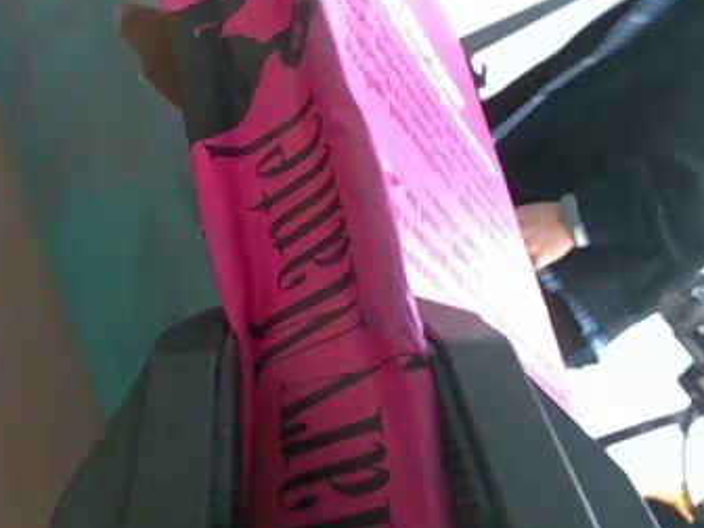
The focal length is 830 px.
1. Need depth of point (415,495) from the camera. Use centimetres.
about 7.3 centimetres
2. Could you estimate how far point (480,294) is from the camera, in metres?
about 0.119 metres
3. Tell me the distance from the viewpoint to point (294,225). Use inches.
about 3.5 inches
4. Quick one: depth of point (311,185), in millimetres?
about 89 millimetres
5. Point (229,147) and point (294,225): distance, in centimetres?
about 1.3 centimetres
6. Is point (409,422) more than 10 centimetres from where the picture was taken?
no
